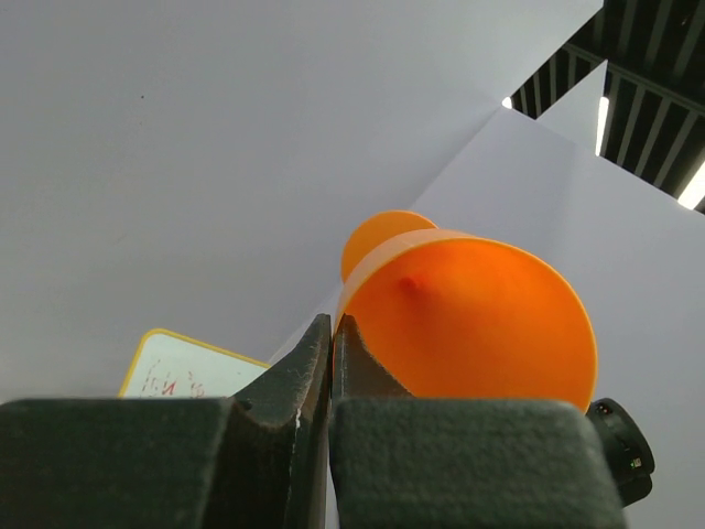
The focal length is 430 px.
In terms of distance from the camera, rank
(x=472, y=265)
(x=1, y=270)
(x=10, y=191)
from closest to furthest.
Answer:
(x=472, y=265) → (x=10, y=191) → (x=1, y=270)

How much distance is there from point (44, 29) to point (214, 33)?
15.4 cm

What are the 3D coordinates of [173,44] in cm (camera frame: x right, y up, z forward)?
(-19.1, 23.5, 44.7)

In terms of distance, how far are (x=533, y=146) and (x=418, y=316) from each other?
31.60 inches

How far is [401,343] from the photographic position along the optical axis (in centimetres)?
20.3

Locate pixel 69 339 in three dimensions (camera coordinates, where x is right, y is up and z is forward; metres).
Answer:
(-0.429, -0.105, 0.639)

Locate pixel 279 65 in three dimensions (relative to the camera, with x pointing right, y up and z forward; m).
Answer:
(-0.096, 0.254, 0.534)

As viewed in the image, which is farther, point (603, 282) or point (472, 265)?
point (603, 282)

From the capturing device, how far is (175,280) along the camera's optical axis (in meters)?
0.69

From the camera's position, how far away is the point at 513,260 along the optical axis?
162mm

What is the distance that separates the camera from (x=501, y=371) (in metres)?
0.18

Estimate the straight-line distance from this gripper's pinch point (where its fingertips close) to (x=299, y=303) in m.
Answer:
0.84

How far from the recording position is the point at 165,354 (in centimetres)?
61.6

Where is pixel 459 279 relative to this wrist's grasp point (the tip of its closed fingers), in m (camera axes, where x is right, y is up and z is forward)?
(0.052, 0.015, 0.040)

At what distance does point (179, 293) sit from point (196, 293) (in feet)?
0.11

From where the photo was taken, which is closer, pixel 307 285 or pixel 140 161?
pixel 140 161

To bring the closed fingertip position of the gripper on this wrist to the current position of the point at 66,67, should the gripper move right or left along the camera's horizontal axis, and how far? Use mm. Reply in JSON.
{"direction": "left", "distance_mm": 269}

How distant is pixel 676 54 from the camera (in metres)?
2.01

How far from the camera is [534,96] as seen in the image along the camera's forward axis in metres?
3.10

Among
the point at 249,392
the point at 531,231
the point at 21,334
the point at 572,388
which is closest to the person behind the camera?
the point at 249,392

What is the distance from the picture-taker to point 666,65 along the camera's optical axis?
2100 mm

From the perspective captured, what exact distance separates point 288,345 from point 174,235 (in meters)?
0.49

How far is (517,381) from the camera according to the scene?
173 millimetres

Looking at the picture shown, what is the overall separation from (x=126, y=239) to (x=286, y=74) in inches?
12.12

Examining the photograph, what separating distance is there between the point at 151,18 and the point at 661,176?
10.050 ft

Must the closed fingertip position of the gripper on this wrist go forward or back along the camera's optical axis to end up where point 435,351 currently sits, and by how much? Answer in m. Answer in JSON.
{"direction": "forward", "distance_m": 0.051}

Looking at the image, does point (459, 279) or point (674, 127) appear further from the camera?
point (674, 127)
